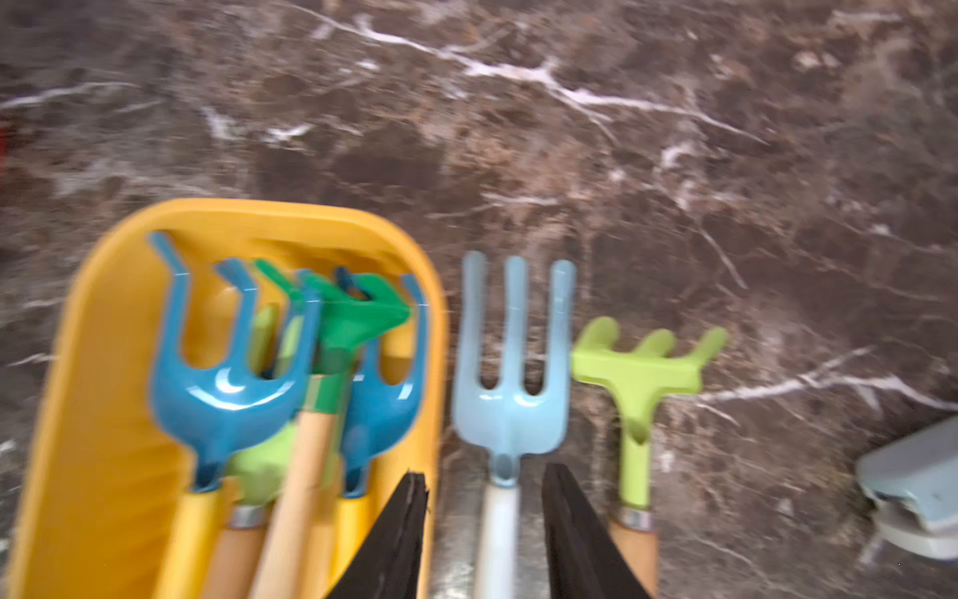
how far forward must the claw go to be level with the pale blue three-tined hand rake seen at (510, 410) 8.1 cm
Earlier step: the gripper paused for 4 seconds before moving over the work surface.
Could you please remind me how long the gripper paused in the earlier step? 4 seconds
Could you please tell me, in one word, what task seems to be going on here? Sorting
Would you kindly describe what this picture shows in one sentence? A dark gripper reaches over a brown marbled surface where a pale blue fork and a lime green rake lie beside a yellow bin holding more small garden tools.
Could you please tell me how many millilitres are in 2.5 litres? 2,500 millilitres
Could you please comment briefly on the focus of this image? Soft and somewhat blurry
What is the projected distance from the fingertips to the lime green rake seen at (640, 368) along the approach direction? 9.2 cm
